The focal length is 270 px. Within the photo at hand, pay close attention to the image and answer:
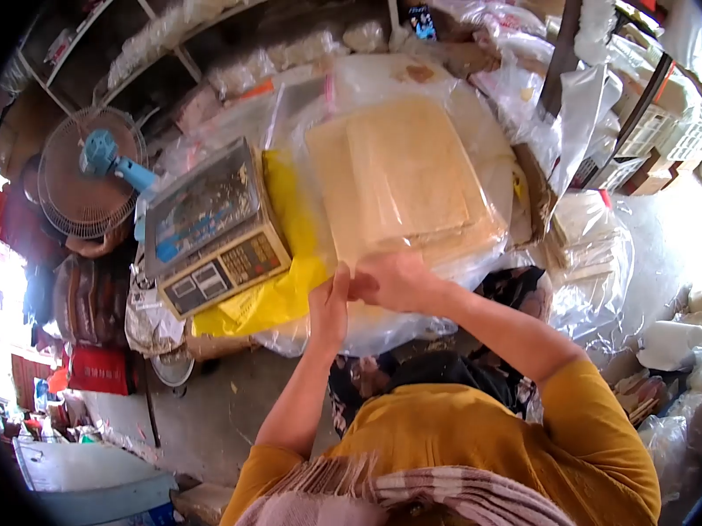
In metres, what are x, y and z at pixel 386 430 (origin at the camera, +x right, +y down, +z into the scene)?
(0.039, 0.207, 0.285)

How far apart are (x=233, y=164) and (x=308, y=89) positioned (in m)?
0.34

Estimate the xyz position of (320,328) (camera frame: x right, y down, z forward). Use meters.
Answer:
(-0.038, 0.079, 0.321)

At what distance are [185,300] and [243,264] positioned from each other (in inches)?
7.07

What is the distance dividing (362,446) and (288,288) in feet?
0.96

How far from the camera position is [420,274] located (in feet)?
0.98

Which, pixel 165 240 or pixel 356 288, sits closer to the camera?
pixel 356 288

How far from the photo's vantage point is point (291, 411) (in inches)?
12.55

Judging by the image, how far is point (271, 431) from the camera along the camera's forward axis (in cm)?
30.6

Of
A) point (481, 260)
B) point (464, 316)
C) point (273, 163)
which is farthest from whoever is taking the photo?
point (273, 163)

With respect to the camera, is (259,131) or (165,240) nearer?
(165,240)

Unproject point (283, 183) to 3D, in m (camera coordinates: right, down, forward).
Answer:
(-0.152, -0.175, 0.566)

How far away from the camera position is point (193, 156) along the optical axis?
0.63 metres

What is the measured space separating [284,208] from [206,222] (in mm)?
171

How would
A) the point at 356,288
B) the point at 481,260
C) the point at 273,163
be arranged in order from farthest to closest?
the point at 273,163, the point at 481,260, the point at 356,288

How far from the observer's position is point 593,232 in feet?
1.90

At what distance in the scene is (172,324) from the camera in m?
0.59

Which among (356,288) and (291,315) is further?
(291,315)

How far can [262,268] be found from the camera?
50.5cm

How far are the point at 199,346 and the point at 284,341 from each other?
28.2cm

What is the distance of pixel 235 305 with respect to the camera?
0.50 metres

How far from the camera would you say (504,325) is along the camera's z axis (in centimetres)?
26.0

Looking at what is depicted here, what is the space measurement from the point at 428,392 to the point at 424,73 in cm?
80.7
